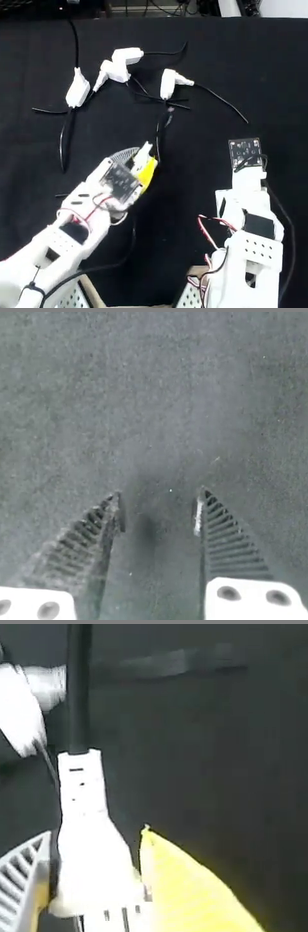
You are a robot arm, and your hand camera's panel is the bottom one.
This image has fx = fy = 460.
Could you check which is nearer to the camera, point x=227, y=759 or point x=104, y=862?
point x=104, y=862
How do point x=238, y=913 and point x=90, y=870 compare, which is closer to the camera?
point x=238, y=913
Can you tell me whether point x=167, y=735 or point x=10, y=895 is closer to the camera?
point x=10, y=895
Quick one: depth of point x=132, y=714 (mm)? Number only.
301
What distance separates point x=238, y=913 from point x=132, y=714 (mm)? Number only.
219
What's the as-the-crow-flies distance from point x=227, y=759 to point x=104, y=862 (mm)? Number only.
159
